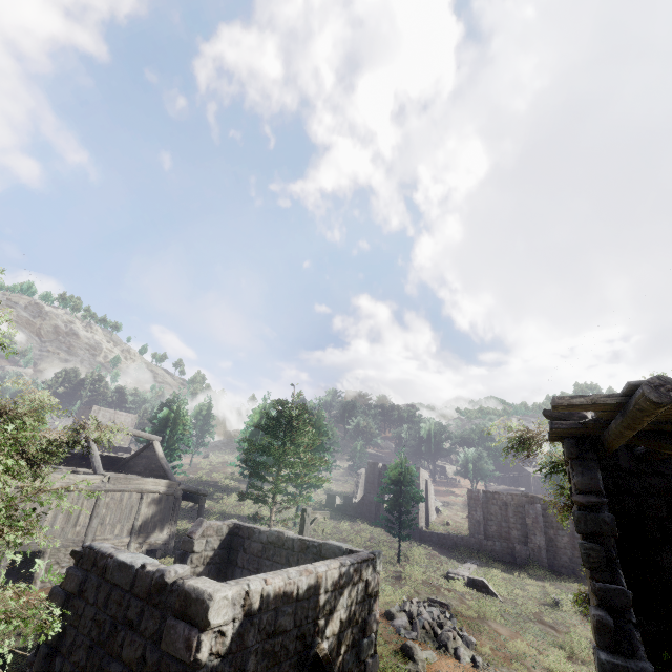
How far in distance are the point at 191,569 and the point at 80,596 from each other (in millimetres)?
4700

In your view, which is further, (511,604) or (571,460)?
(511,604)

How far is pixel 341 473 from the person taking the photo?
70.9 metres

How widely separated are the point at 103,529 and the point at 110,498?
4.99 feet

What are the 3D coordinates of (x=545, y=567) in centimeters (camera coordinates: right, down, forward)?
(1756, 1941, 2817)

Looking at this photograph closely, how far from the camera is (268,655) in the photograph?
5.67 metres

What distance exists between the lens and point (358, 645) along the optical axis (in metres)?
7.94

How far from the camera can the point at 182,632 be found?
4.85 m

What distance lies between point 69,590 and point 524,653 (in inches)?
777

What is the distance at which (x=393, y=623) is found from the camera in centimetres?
1565

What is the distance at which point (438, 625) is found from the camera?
15.8 m

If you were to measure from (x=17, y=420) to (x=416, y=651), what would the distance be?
51.9 ft

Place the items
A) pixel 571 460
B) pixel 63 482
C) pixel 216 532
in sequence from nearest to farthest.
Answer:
pixel 571 460 < pixel 216 532 < pixel 63 482

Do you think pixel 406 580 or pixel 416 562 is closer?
pixel 406 580

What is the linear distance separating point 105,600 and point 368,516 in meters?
34.7

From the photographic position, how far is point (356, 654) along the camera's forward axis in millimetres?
7820

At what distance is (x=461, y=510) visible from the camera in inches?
1880

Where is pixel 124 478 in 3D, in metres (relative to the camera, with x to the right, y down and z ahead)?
(-12.15, 8.17, 19.30)

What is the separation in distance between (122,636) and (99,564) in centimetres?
156

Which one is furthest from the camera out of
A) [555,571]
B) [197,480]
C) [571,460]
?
[197,480]

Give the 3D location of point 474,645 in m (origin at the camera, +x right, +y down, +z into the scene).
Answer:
(6.29, 14.09, 15.30)

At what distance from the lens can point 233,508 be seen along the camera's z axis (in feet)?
112

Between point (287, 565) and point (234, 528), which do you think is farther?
point (234, 528)
